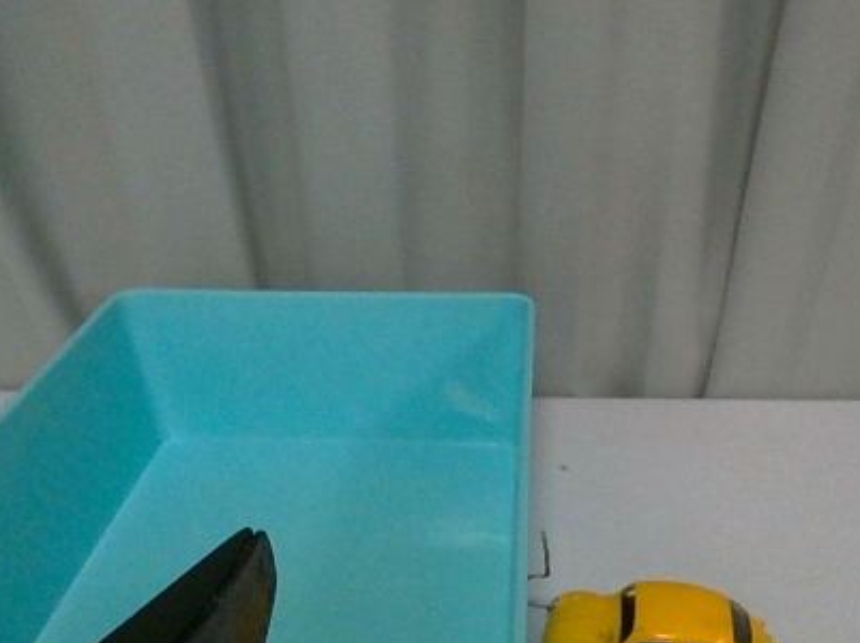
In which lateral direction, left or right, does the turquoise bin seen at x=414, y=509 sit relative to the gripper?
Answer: Left
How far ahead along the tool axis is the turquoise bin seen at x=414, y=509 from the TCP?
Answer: 11.6 in
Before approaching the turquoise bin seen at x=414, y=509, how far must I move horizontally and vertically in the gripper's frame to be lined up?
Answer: Left by 2.8 in, down by 9.6 in
